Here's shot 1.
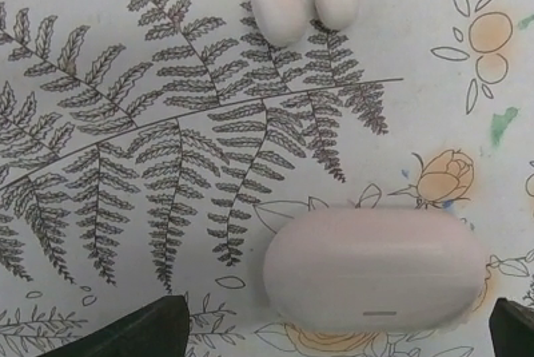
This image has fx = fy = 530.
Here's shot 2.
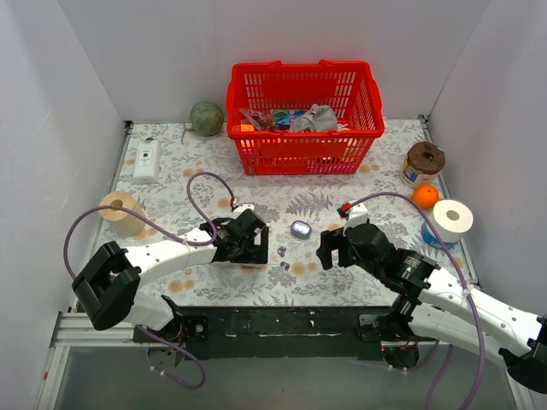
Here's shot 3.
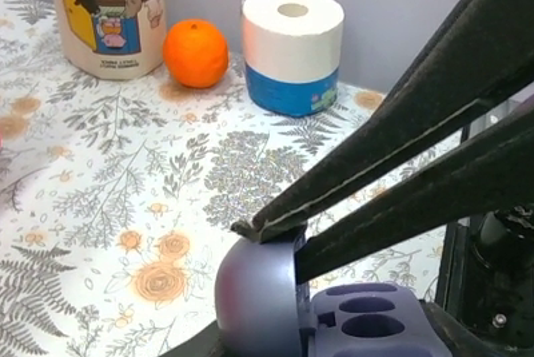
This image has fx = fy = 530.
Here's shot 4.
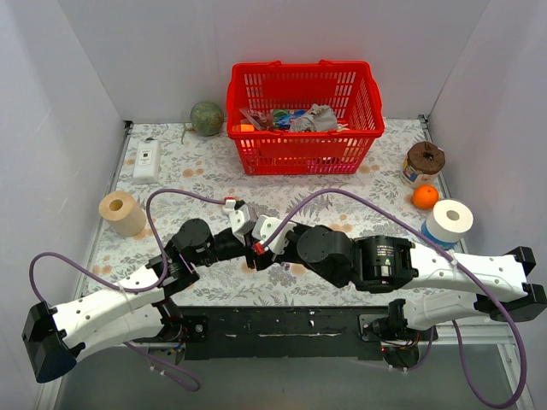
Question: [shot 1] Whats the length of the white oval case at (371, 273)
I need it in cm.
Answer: 6.7cm

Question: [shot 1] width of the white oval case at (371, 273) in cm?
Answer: 3.7cm

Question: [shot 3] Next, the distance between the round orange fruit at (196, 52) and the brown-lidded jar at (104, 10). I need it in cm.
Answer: 10.1cm

